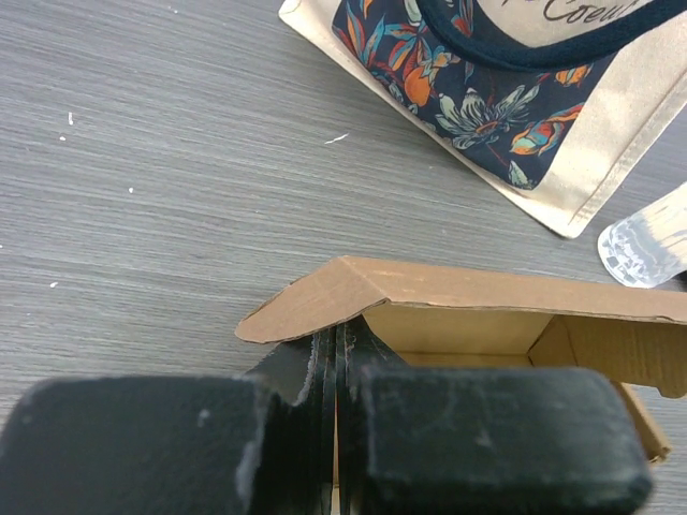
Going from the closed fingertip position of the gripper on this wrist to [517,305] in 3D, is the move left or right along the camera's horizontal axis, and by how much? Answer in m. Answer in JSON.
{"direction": "right", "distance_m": 0.051}

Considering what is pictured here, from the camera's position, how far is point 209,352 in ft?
0.762

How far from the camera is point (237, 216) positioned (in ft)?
0.912

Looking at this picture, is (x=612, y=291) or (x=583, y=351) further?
(x=583, y=351)

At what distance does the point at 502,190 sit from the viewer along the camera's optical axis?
1.215 ft

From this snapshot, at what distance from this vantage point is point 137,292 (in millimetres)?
235

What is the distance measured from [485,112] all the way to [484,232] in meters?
0.097

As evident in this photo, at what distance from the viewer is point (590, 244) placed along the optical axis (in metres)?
0.379

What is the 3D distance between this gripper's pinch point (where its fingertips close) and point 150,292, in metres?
0.138

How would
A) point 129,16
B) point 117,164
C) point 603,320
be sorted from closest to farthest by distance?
point 603,320 → point 117,164 → point 129,16

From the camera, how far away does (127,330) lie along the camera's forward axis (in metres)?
0.224

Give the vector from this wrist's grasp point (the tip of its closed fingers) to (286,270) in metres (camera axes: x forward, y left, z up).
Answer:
(0.121, 0.034, 0.011)

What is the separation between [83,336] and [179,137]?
14.7 cm

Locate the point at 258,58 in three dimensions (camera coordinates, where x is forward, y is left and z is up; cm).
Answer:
(35.4, 7.3, 17.0)

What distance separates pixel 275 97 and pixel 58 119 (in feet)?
0.501

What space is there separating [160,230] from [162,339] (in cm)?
6.9

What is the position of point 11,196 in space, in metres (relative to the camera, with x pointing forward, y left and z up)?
(0.237, 0.190, 0.036)

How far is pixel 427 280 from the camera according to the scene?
118 mm

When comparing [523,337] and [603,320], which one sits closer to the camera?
[603,320]

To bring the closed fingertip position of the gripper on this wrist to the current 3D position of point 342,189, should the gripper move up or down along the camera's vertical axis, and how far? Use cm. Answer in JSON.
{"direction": "up", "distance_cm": 7.1}

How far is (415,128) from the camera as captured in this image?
377 mm

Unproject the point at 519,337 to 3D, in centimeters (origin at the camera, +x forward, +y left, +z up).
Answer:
(27.0, -11.2, -5.0)

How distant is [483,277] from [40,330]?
8.46 inches

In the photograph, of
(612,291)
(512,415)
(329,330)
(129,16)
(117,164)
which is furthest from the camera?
(129,16)

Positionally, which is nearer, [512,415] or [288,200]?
[512,415]

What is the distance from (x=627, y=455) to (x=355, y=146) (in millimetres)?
330

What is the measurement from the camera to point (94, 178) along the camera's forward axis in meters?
0.258
